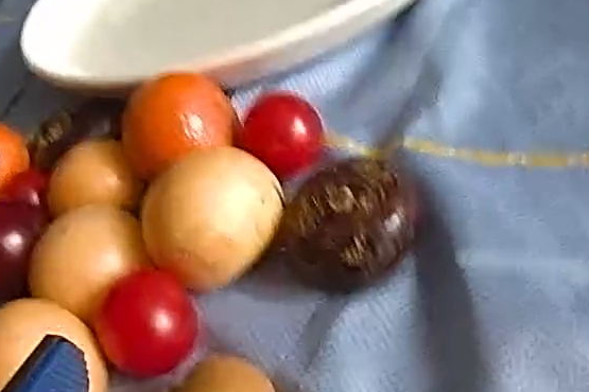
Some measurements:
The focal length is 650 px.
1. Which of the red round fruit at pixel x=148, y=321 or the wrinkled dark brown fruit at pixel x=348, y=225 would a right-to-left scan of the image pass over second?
the red round fruit
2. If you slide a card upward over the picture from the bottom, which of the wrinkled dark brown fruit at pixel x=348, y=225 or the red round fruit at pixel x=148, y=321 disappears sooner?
the red round fruit
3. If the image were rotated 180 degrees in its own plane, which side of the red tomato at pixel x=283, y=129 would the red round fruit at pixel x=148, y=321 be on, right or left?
right
